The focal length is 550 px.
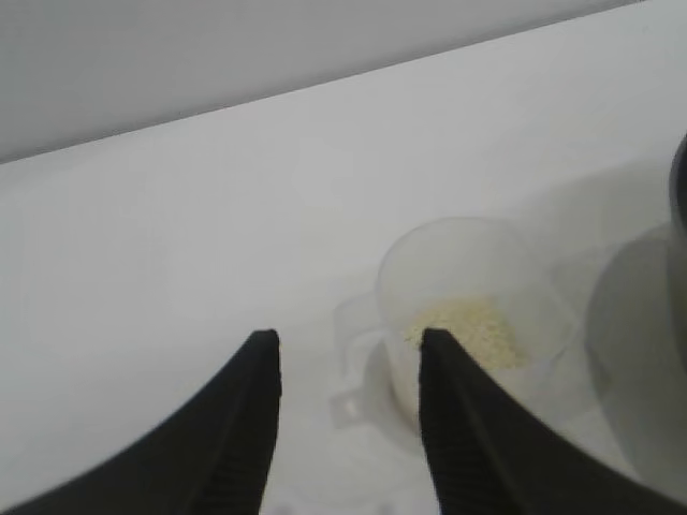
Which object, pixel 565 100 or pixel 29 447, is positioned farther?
pixel 565 100

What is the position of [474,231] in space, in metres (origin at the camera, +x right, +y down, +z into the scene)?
(0.057, -0.006, 0.254)

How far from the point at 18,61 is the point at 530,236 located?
355 millimetres

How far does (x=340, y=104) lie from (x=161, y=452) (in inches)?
14.56

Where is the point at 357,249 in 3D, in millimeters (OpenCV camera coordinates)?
(4, 3, 311)

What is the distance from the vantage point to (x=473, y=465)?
8.0cm

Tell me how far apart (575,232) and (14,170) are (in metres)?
0.37

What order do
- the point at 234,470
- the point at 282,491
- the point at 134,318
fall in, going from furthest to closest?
the point at 134,318, the point at 282,491, the point at 234,470

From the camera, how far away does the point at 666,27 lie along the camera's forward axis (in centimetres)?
47.0

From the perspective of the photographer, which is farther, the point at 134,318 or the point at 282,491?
the point at 134,318

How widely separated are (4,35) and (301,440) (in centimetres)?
33.0

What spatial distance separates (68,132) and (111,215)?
0.394 feet

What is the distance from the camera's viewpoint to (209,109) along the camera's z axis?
1.470 feet

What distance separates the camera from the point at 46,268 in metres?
0.32

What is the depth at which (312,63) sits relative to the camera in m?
0.45

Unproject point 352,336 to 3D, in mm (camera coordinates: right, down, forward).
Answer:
(1, 45, 270)

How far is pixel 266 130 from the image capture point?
0.40 m

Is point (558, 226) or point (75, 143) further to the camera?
point (75, 143)

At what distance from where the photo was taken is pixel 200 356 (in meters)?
0.27

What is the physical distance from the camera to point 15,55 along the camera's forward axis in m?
0.38

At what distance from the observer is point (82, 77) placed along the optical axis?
1.316ft

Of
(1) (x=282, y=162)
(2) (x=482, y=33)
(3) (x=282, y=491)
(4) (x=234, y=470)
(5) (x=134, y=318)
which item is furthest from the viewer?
(2) (x=482, y=33)

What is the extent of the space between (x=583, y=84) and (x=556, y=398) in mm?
270
